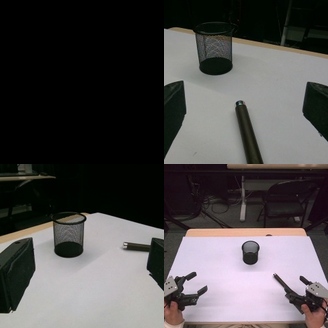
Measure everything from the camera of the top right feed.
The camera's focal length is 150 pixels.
longest dimension the cup near (216, 48)
(in inches) Roughly is fine. Tell me briefly. -> It measures roughly 5 inches.
How far off is the pen near (247, 134) from whoever took this picture (inches)? Roughly is fine. Tell me briefly. -> Looks like 8 inches.
Would you mind estimating how wide the cup near (216, 48) is (inches)? Roughly is fine. Tell me briefly. -> Looks like 3 inches.
